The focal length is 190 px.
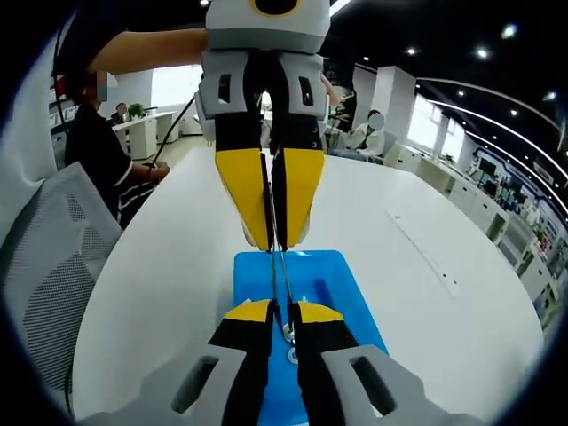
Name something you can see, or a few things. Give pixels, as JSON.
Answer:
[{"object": "tweezers", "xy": [277, 284]}]

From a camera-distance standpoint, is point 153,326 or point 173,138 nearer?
point 153,326

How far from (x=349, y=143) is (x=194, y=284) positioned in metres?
2.29

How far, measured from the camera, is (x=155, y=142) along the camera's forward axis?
8.948 ft

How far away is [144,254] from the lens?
0.22m

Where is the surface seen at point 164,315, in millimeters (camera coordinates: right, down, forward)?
(-136, 111, 157)

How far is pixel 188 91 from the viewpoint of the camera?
3240 millimetres

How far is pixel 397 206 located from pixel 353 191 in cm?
14.2

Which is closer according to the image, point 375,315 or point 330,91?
point 330,91

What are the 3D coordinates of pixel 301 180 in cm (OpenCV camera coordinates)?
(0.7, -1.7, 8.5)

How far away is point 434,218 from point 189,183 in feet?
2.38

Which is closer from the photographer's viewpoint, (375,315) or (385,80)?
(375,315)

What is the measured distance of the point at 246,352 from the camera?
53mm

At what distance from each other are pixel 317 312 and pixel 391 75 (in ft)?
15.20

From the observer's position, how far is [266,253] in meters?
0.20

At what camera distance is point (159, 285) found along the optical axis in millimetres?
186

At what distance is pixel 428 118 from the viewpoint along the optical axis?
3558 mm

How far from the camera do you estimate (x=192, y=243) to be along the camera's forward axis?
0.847 feet
